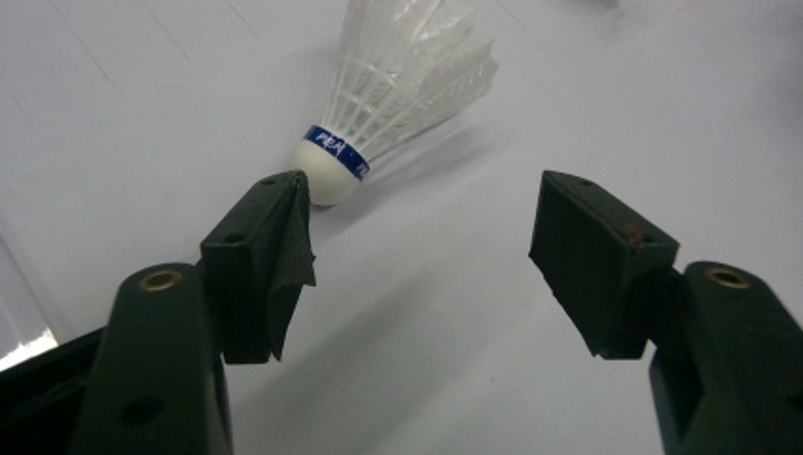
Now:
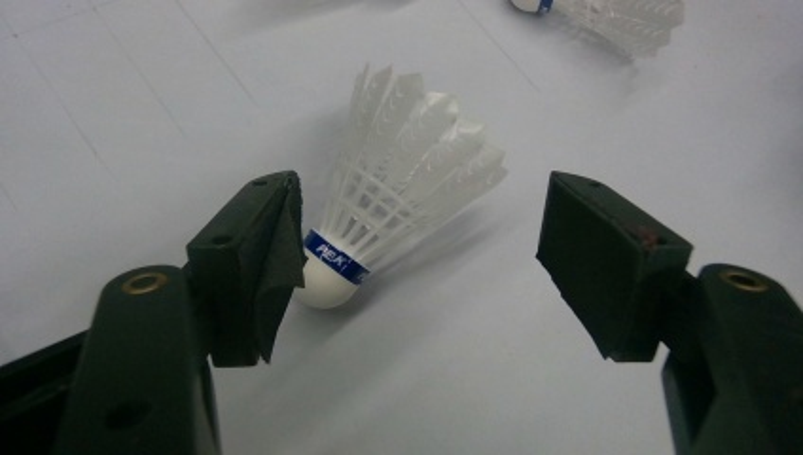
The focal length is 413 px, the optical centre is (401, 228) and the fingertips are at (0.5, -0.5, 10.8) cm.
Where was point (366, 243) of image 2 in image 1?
[364, 131]
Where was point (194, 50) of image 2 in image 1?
out of view
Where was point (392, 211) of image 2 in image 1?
[388, 96]
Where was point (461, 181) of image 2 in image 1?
[453, 67]
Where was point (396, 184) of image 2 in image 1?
[390, 68]
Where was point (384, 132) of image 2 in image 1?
[377, 19]
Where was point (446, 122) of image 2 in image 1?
[436, 4]
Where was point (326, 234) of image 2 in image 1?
[327, 124]
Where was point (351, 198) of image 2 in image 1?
[348, 86]
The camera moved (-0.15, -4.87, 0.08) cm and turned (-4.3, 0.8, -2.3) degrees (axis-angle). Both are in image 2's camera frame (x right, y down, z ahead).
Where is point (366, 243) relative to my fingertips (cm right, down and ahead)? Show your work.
In image 1: (364, 131)
Lens distortion: small
Without the rotation = (364, 131) rotated by (4.3, -0.8, 2.3) degrees = (362, 96)
Disparity in y = 96 - 243 = -147 px
Pixels from centre = 96 - 228 = -132 px
Depth = (focal length * move down - pixels from centre * move ahead) / disparity = (413 * (-4.87) - (-132) * 0.08) / (-147) = (-2011.31 - (-10.56)) / (-147) = -2000.75 / (-147) = 13.6 cm
Right of the camera = (x - centre x) * depth / focal length = (366 - 401) * 13.6 / 413 = -1.2 cm
Down from the camera = (y - centre y) * depth / focal length = (243 - 228) * 13.6 / 413 = 0.5 cm
Offset = (right, down, depth) - fingertips = (-1.2, 0.5, 13.6) - (0.5, -0.5, 10.8) = (-1.7, 1.0, 2.8) cm
If I closed now, would that point be between the fingertips? no
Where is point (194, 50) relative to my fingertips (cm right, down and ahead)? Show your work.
In image 1: out of view, so can't triangulate
Estimated depth ≈ 17.7 cm
Right of the camera = (x - centre x) * depth / focal length = (194 - 401) * 17.7 / 413 = -8.9 cm
Down from the camera = (y - centre y) * depth / focal length = (50 - 228) * 17.7 / 413 = -7.6 cm
Offset = (right, down, depth) - fingertips = (-8.9, -7.6, 17.7) - (0.5, -0.5, 10.8) = (-9.4, -7.1, 6.9) cm
If I closed now, would that point be between the fingertips? no
